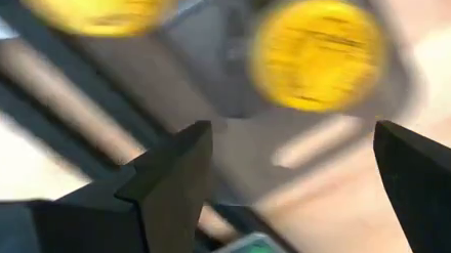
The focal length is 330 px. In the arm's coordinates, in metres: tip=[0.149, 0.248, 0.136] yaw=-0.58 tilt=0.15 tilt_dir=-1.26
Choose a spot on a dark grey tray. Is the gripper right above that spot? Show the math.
Dark grey tray: at (209, 57)
Where the gripper would land: (279, 97)
Offset right in the image ≈ -0.034 m
Offset up in the image ≈ -0.026 m, after correcting for the viewing angle (in raw pixels, the point is above the landing spot)
Image right, in the arm's axes = (cos(yaw), sin(yaw)) = (cos(-0.58), sin(-0.58)) = (0.836, -0.548)
Image up, in the arm's axes = (-sin(yaw), cos(yaw)) = (0.548, 0.836)
Move = offset right × image right + offset up × image up = -0.034 × (0.836, -0.548) + (-0.026) × (0.548, 0.836) = (-0.043, -0.003) m
Goal = tip + move = (0.149, 0.248) + (-0.043, -0.003) = (0.106, 0.245) m
Length of the move = √((-0.043)² + (-0.003)²) = 0.043 m
Lined up (within 0.02 m)? 0.043 ≥ 0.02, so no
